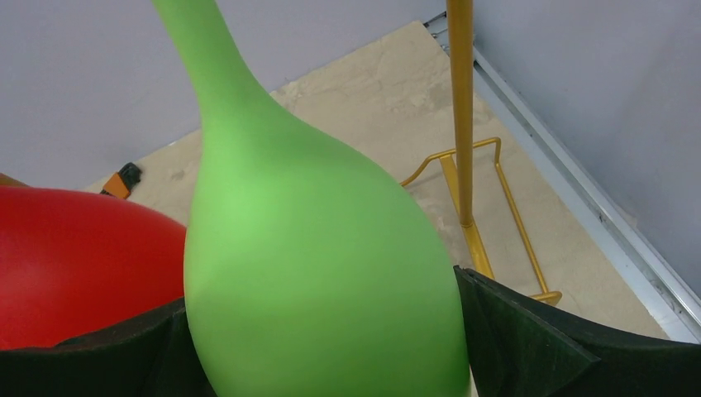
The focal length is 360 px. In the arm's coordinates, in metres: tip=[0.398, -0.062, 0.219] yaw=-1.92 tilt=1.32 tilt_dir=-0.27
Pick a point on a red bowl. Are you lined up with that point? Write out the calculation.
Red bowl: at (91, 247)
Going straight down, the gripper lands at: (352, 266)
Error right in the image ≈ -0.064 m
Error up in the image ≈ -0.007 m, after correcting for the viewing angle (in raw pixels, the point is above the landing spot)
Image right, in the arm's axes = (cos(yaw), sin(yaw)) = (cos(-1.92), sin(-1.92)) = (-0.342, -0.940)
Image up, in the arm's axes = (-sin(yaw), cos(yaw)) = (0.940, -0.342)
Move = error right × image right + error up × image up = -0.064 × (-0.342, -0.940) + (-0.007) × (0.940, -0.342) = (0.015, 0.063) m
Goal = tip + move = (0.398, -0.062) + (0.015, 0.063) = (0.413, 0.001) m
Length of the move = √(0.015² + 0.063²) = 0.065 m
Lined up (within 0.02 m)? 0.065 ≥ 0.02, so no
